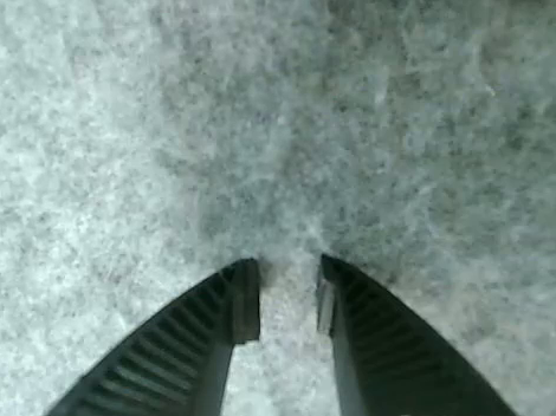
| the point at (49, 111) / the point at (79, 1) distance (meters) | 0.03 |
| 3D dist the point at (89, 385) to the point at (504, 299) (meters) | 0.10 |
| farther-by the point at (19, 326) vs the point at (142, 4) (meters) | 0.04 |
